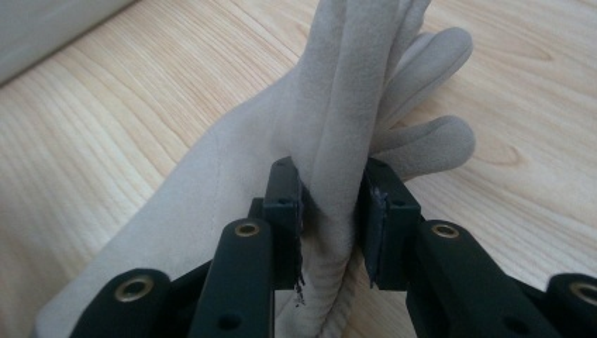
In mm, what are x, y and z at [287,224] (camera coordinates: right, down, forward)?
(-2, 14, 74)

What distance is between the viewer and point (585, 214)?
4.66 inches

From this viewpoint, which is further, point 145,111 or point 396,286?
point 145,111

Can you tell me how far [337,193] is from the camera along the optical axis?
0.084 metres

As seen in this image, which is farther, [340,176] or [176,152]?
[176,152]

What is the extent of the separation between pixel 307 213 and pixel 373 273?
0.080 feet

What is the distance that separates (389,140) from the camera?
0.102m

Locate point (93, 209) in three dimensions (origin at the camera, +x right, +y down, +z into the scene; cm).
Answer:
(-9.8, 2.0, 14.6)

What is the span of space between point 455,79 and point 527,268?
0.305ft

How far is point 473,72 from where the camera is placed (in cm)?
15.6

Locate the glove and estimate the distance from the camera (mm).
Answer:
(211, 183), 125 mm

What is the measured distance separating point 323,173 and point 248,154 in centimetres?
5.7

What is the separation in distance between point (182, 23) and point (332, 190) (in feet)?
0.590

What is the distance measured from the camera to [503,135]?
13.8 cm

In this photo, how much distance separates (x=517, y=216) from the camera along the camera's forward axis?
121 mm

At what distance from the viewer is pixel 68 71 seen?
19.5cm

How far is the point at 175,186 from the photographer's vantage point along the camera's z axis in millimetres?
133

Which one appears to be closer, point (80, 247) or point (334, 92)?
point (334, 92)
